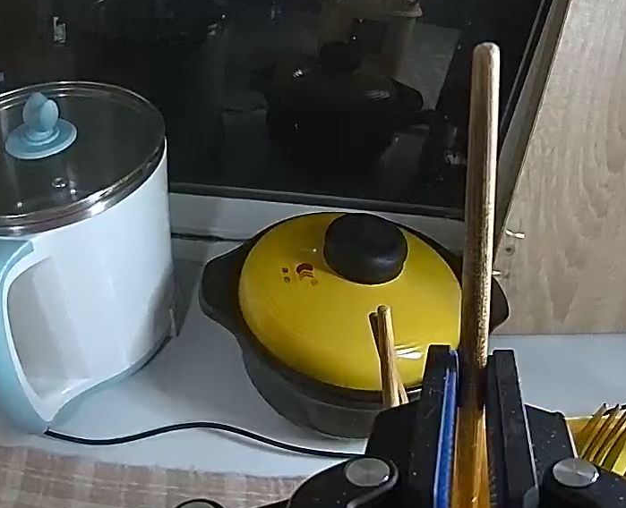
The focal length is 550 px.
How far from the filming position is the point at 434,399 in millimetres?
101

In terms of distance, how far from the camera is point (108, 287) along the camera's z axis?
1.021 feet

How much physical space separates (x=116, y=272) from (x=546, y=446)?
27.6 cm

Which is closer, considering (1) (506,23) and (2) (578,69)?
(2) (578,69)

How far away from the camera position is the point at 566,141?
14.08 inches

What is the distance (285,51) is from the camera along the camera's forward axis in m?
0.426

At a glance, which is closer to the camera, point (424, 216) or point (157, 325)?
point (157, 325)

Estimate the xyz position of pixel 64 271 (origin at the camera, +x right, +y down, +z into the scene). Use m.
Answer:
(-0.139, 0.011, 0.282)

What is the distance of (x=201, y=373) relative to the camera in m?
0.387

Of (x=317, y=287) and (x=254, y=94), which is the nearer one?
(x=317, y=287)

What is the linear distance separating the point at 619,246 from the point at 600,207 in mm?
46

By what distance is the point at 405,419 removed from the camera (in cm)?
9.8

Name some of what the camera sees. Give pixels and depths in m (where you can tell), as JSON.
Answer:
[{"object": "gold fork", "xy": [613, 429], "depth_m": 0.205}, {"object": "white-and-blue electric kettle", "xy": [89, 241], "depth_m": 0.284}, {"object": "upright wooden chopstick", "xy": [483, 197]}, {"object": "yellow-lidded pot", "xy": [321, 304], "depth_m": 0.314}]

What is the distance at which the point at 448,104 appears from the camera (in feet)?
1.486

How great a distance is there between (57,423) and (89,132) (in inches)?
7.36

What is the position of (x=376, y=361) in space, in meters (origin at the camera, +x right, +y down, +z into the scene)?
(0.034, 0.059, 0.299)

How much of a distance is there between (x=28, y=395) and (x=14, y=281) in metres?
0.066

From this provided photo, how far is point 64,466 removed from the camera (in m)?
0.312
